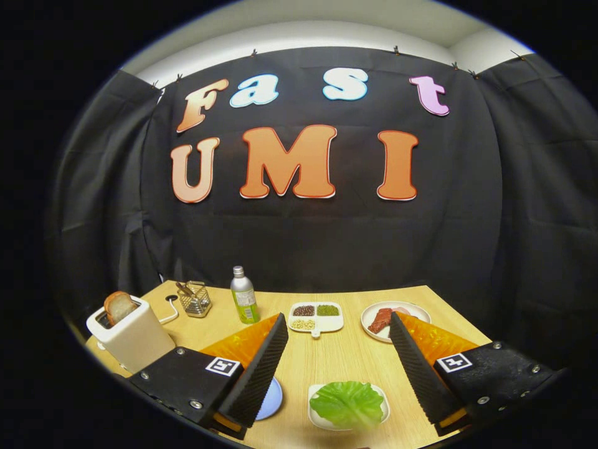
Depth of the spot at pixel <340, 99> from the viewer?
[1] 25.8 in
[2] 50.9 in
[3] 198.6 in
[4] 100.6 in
1
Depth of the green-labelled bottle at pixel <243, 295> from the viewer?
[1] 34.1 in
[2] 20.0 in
2
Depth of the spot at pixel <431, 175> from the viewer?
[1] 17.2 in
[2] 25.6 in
2
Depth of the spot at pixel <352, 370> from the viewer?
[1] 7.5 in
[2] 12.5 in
2
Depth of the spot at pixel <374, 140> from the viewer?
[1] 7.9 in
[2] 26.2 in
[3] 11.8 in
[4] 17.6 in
2
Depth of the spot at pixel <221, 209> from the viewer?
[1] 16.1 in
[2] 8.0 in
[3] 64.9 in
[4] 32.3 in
4
